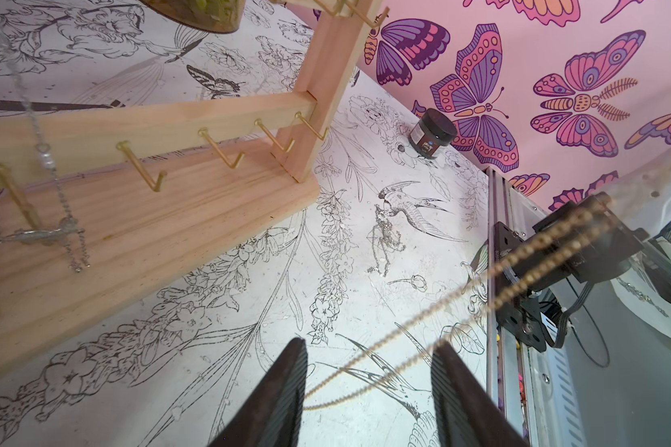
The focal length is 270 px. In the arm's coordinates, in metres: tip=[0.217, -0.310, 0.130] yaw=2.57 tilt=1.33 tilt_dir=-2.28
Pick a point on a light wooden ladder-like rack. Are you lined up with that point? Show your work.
Light wooden ladder-like rack: at (164, 128)
Where the gripper would land if lowered straight down: (274, 425)
Gap right in the picture ~ -0.112 m
Gap up in the picture ~ 0.098 m
Picture right, in the arm's axes = (cos(yaw), sin(yaw)) = (cos(2.57), sin(2.57)) = (-0.841, 0.541)
Picture up, in the arm's axes = (-sin(yaw), cos(yaw)) = (-0.541, -0.841)
Move = gap right * picture right + gap up * picture up = -0.112 * (-0.841, 0.541) + 0.098 * (-0.541, -0.841) = (0.041, -0.143) m
New position = tip + move = (0.217, -0.310) + (0.041, -0.143) = (0.258, -0.453) m
Distance to move = sqrt(0.041**2 + (-0.143)**2) = 0.149 m
Lined up (within 0.02 m)? 0.149 >= 0.02, so no
